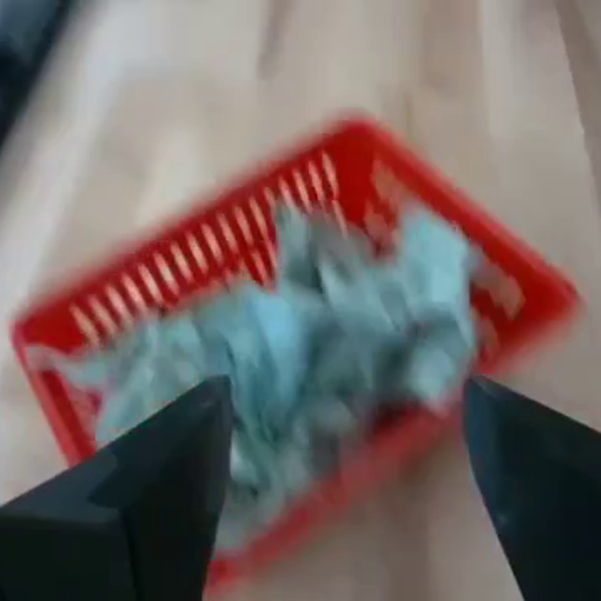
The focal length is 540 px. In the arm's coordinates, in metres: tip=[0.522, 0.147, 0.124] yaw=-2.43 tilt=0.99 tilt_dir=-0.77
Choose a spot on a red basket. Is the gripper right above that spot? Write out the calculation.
Red basket: at (546, 309)
Going straight down, the gripper lands at: (362, 472)
Error right in the image ≈ 0.060 m
Error up in the image ≈ 0.048 m
Image right, in the arm's axes = (cos(yaw), sin(yaw)) = (cos(-2.43), sin(-2.43)) = (-0.757, -0.653)
Image up, in the arm's axes = (-sin(yaw), cos(yaw)) = (0.653, -0.757)
Move = error right * image right + error up * image up = 0.060 * (-0.757, -0.653) + 0.048 * (0.653, -0.757) = (-0.014, -0.076) m
Goal = tip + move = (0.522, 0.147) + (-0.014, -0.076) = (0.508, 0.071) m
Length of the move = sqrt((-0.014)^2 + (-0.076)^2) = 0.077 m
Lined up (within 0.02 m)? 0.077 >= 0.02, so no
